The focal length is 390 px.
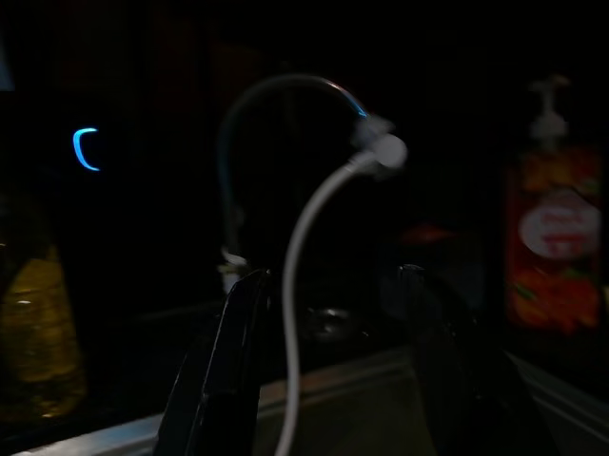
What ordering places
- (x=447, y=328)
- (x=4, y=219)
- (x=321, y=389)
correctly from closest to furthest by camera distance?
(x=447, y=328) < (x=4, y=219) < (x=321, y=389)

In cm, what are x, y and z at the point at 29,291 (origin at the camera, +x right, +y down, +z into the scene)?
(-25.5, 6.5, 35.3)

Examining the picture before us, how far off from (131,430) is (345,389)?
210 mm

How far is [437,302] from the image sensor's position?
8.4cm

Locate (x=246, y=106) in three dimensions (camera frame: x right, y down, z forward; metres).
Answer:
(-0.057, -0.114, 0.380)

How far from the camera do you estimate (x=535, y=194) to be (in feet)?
1.359

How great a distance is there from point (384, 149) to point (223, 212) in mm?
181

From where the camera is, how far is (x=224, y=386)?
64 millimetres

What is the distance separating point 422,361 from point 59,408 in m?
0.411

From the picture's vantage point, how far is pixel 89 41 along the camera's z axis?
39.7cm

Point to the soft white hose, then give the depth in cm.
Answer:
(289, 284), 37.8 cm

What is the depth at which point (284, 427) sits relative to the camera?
0.380m

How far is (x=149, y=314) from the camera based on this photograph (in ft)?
1.511

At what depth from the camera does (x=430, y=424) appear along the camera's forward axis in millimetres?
80

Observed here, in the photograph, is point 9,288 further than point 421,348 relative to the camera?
Yes

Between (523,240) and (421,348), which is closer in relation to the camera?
(421,348)

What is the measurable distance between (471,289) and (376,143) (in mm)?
261

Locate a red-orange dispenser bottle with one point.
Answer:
[557,237]

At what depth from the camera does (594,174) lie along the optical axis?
403 mm

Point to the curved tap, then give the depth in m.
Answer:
[292, 80], 0.369 m
